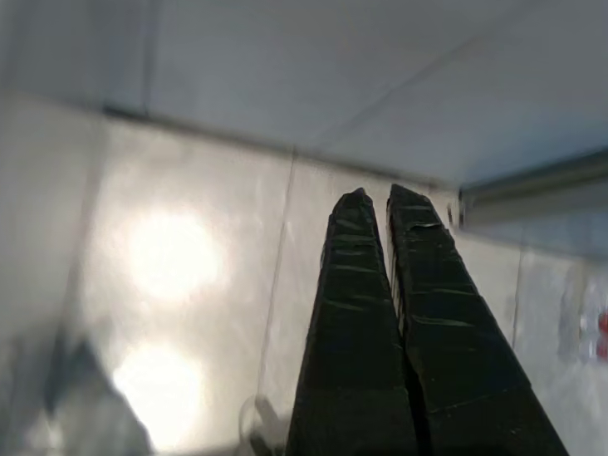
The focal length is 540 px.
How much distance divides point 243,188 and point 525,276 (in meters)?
0.71

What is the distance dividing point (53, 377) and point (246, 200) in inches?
18.96

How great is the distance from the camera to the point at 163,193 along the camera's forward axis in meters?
1.07

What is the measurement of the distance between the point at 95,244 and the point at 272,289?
34.9 centimetres

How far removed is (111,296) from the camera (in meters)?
1.03

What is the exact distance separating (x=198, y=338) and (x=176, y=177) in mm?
321

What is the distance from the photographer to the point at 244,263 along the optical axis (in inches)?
43.63

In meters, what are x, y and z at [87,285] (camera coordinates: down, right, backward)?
(0.106, -0.401, -1.020)

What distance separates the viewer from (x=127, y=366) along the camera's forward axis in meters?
1.03

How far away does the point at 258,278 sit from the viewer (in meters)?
1.11

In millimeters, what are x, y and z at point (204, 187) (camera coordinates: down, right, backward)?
(-82, -199, -1095)

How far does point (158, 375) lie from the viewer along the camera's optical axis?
3.440 feet

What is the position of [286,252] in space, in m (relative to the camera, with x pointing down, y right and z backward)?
(0.052, -0.036, -1.133)

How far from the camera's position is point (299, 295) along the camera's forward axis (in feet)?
3.73

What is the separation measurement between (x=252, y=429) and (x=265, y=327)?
206 millimetres

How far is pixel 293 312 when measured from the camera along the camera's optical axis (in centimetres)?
113.3

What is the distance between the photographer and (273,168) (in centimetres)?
113.1

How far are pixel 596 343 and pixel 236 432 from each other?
90.3 cm
